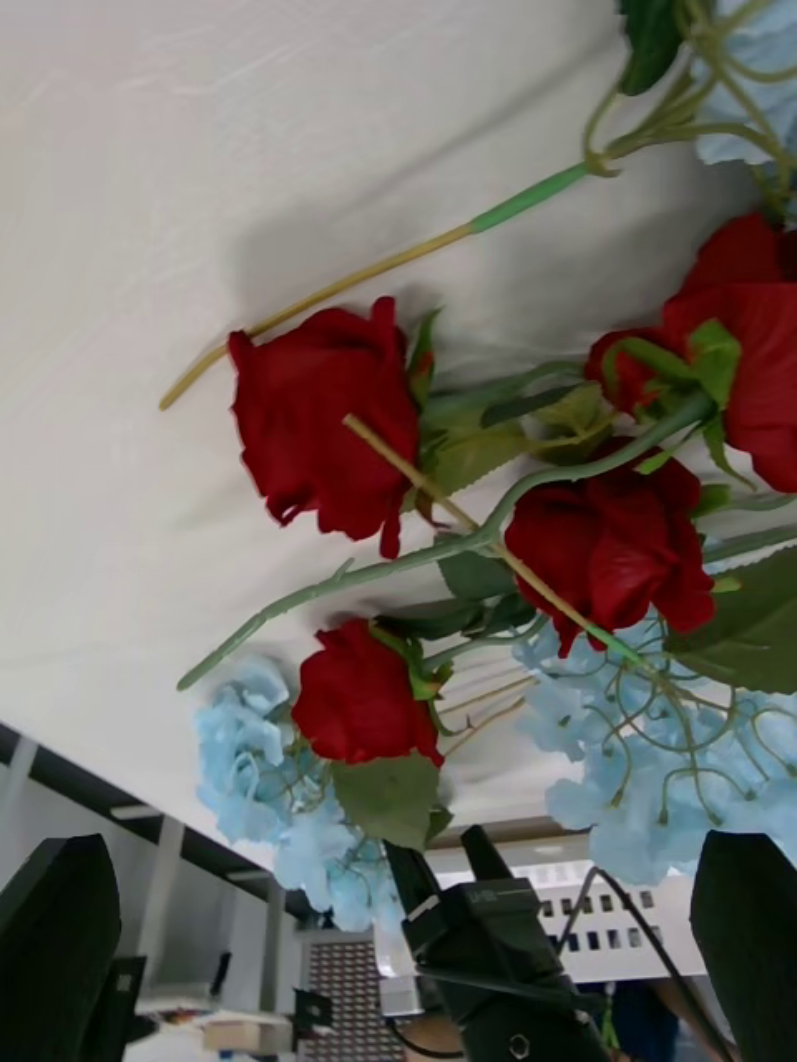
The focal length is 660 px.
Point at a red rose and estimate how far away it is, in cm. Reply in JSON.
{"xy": [289, 407], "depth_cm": 20.2}
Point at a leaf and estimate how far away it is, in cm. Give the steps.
Pixel: (402, 798)
Edge pixels: (332, 778), (434, 806)
Span in the image = sqrt((434 - 332)^2 + (806 - 778)^2) = 106 px
Actual span: about 7.8 cm
Depth = focal length * actual span / span in the image = 660 * 7.8 / 106 = 48.6 cm
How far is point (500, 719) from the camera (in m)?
0.483
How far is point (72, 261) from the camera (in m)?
0.214
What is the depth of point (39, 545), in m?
0.324
